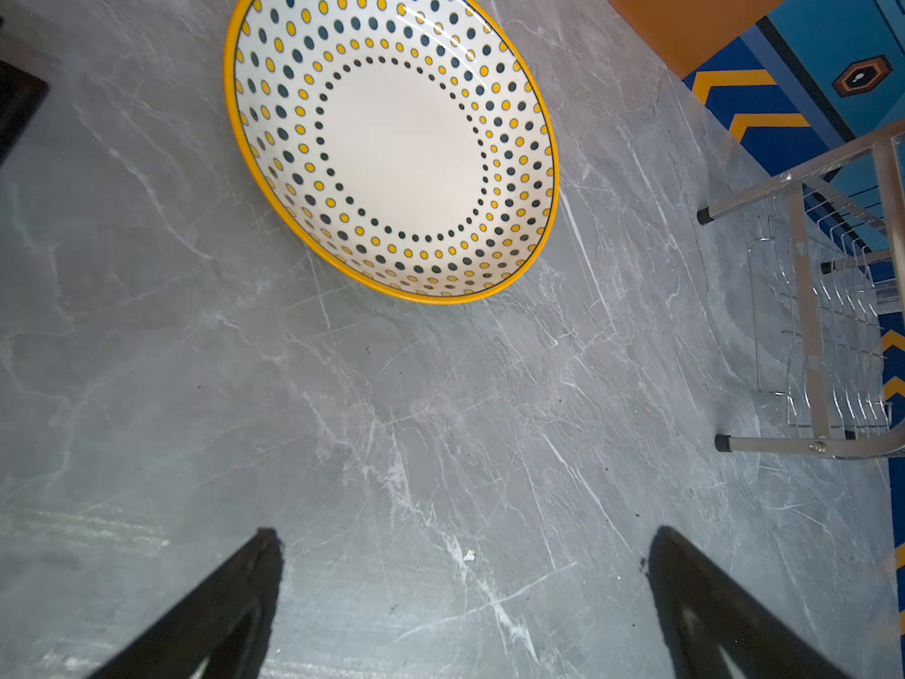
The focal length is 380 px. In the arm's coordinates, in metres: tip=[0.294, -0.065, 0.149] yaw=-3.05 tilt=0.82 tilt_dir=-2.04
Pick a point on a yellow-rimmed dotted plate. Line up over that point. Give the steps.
Yellow-rimmed dotted plate: pixel (393, 125)
Where the gripper would land: (349, 475)
Offset right in the picture ≈ 0.012 m
Offset up in the picture ≈ 0.200 m
Picture right, in the arm's axes = (cos(yaw), sin(yaw)) = (cos(-3.05), sin(-3.05)) = (-0.996, -0.091)
Picture up, in the arm's axes = (-sin(yaw), cos(yaw)) = (0.091, -0.996)
Move = offset right · picture right + offset up · picture up = 0.012 · (-0.996, -0.091) + 0.200 · (0.091, -0.996) = (0.006, -0.200) m
Goal = tip + move = (0.294, -0.065) + (0.006, -0.200) = (0.300, -0.265) m
Distance to move = √(0.006² + (-0.200)²) = 0.200 m
Lined up to begin with (within 0.02 m)? 0.200 ≥ 0.02, so no
